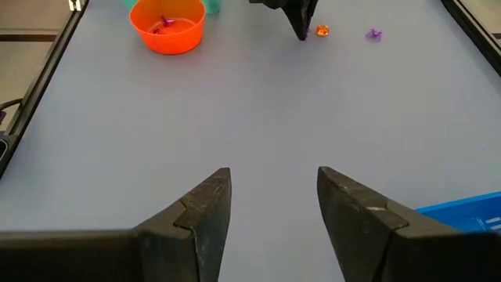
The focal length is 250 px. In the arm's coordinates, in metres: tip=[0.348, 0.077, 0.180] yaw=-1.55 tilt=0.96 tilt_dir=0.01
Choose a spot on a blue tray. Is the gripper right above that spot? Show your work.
Blue tray: at (470, 214)
Spot straight below the gripper: (257, 258)
Gap right in the image: about 0.230 m
Gap up in the image: about 0.040 m
Image right, in the arm's axes = (cos(yaw), sin(yaw)) = (cos(-1.55), sin(-1.55)) = (0.021, -1.000)
Image up, in the arm's axes = (-sin(yaw), cos(yaw)) = (1.000, 0.021)
Move = gap right * image right + gap up * image up = 0.230 * (0.021, -1.000) + 0.040 * (1.000, 0.021) = (0.045, -0.229) m
Target = tip + move = (0.348, 0.077) + (0.045, -0.229) = (0.393, -0.152) m
Length of the move = sqrt(0.045^2 + (-0.229)^2) = 0.233 m
Lined up (within 0.02 m)? 0.233 >= 0.02, so no
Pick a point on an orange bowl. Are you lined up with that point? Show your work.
Orange bowl: at (176, 38)
Spot straight below the gripper: (257, 258)
Gap right in the image: about -0.118 m
Gap up in the image: about 0.294 m
Image right, in the arm's axes = (cos(yaw), sin(yaw)) = (cos(-1.55), sin(-1.55)) = (0.021, -1.000)
Image up, in the arm's axes = (-sin(yaw), cos(yaw)) = (1.000, 0.021)
Move = gap right * image right + gap up * image up = -0.118 * (0.021, -1.000) + 0.294 * (1.000, 0.021) = (0.292, 0.124) m
Target = tip + move = (0.348, 0.077) + (0.292, 0.124) = (0.640, 0.201) m
Length of the move = sqrt(0.292^2 + 0.124^2) = 0.317 m
Lined up (within 0.02 m)? 0.317 >= 0.02, so no
